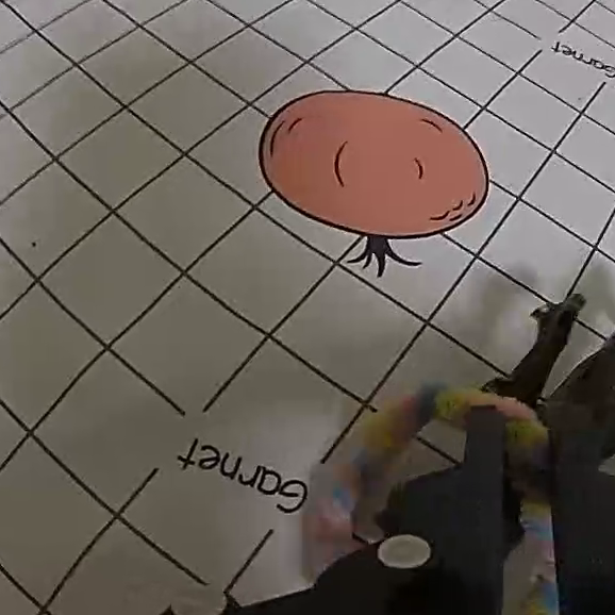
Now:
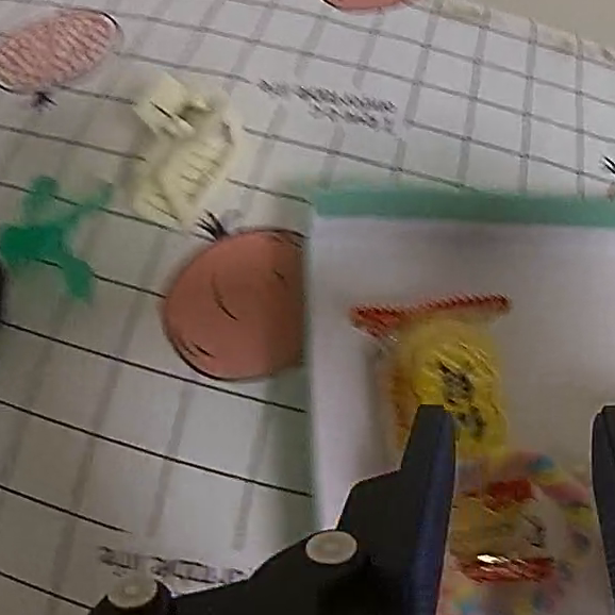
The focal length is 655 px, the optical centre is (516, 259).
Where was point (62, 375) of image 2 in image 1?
out of view
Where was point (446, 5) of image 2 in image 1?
out of view
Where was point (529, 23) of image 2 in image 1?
out of view
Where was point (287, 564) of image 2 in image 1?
on the gripper
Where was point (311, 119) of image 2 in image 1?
out of view
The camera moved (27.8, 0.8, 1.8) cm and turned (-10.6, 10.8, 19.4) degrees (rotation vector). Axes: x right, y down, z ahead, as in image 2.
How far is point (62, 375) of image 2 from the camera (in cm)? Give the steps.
Same point in image 1: out of view, so can't triangulate
Estimated depth ≈ 18.7 cm
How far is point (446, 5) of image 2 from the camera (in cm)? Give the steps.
Same point in image 1: out of view, so can't triangulate
Estimated depth ≈ 35.2 cm
